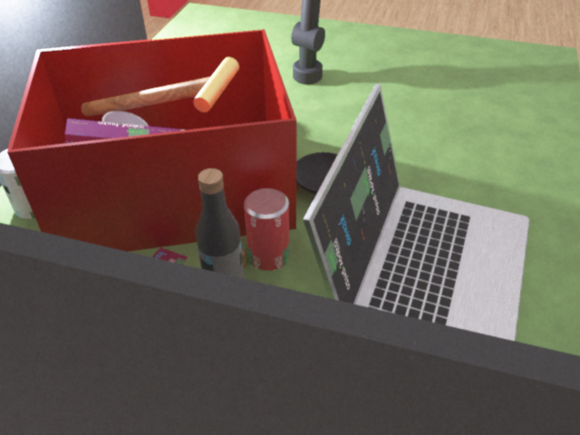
Operator: Check whether the hammer at pixel column 170, row 92 lies at a greater depth than the bottle at pixel column 217, row 228. Return JSON.
Robot: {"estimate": true}
Operator: What's the distance to the can at pixel column 267, row 228 from the camera position in millimetres? Return JSON.
Robot: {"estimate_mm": 821}
Operator: what is distance between the hammer at pixel column 170, row 92 and the can at pixel column 267, row 228
Report lengths in millimetres. Return JSON.
Robot: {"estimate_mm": 277}
Operator: What's the 3D distance the bottle at pixel column 217, row 228 to point column 43, row 84 in millimetres? Return JSON.
Robot: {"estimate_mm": 467}
Operator: What's the distance from my viewpoint to point column 222, row 99 in millimetres? Return JSON.
Robot: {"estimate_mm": 1097}
